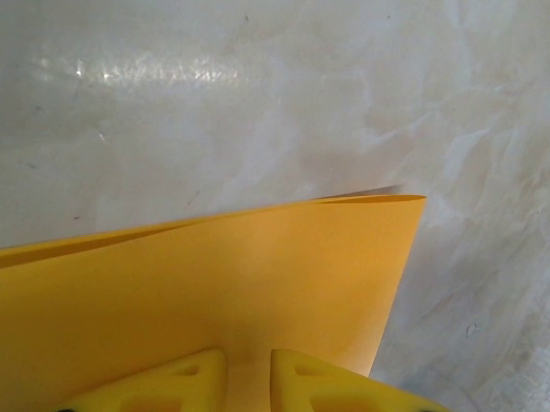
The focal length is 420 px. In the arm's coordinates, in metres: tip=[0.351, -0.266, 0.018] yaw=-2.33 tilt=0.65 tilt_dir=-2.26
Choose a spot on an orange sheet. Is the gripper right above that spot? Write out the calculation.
Orange sheet: at (65, 316)
Spot straight below the gripper: (241, 364)
Error right in the picture ≈ -0.035 m
Error up in the picture ≈ 0.029 m
Picture right, in the arm's axes = (cos(yaw), sin(yaw)) = (cos(-2.33), sin(-2.33)) = (-0.688, -0.725)
Picture up, in the arm's axes = (-sin(yaw), cos(yaw)) = (0.725, -0.688)
Move = error right * picture right + error up * picture up = -0.035 * (-0.688, -0.725) + 0.029 * (0.725, -0.688) = (0.045, 0.005) m
New position = tip + move = (0.351, -0.266) + (0.045, 0.005) = (0.396, -0.261) m
Distance to move = sqrt(0.045^2 + 0.005^2) = 0.045 m
Lined up (within 0.02 m)? 0.045 >= 0.02, so no
